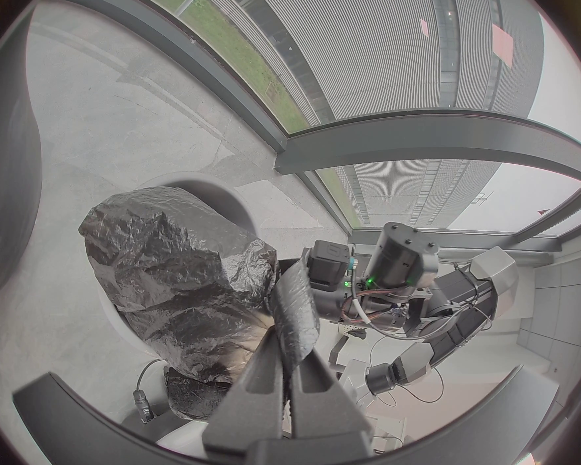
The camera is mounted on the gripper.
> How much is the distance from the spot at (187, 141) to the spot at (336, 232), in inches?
54.2
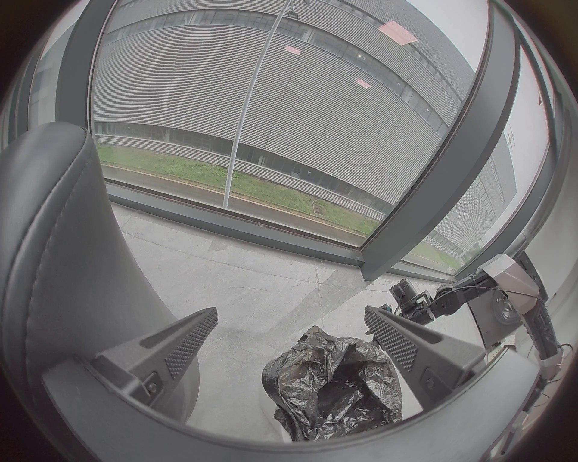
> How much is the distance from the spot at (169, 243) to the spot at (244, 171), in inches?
14.5
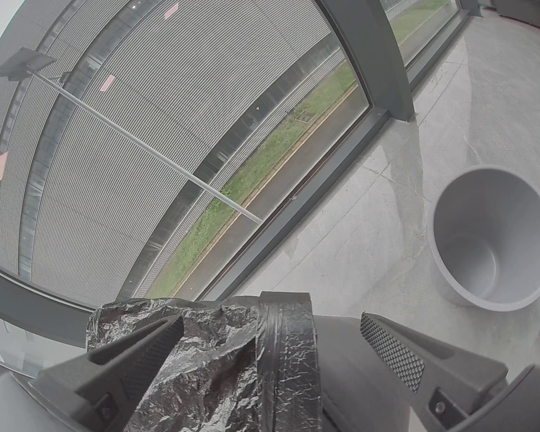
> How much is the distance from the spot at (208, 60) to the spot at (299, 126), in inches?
13.9
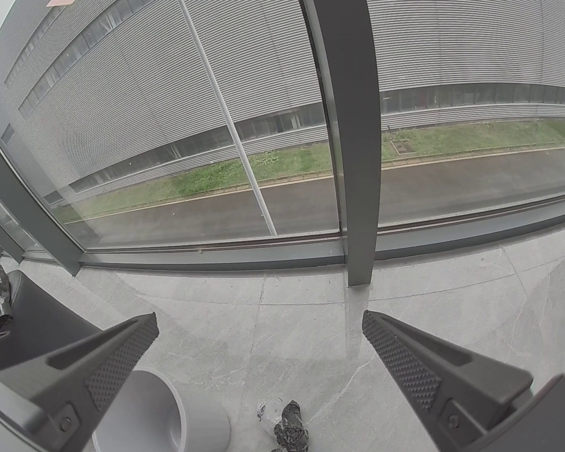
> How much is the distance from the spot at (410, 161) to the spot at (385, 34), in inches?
12.3
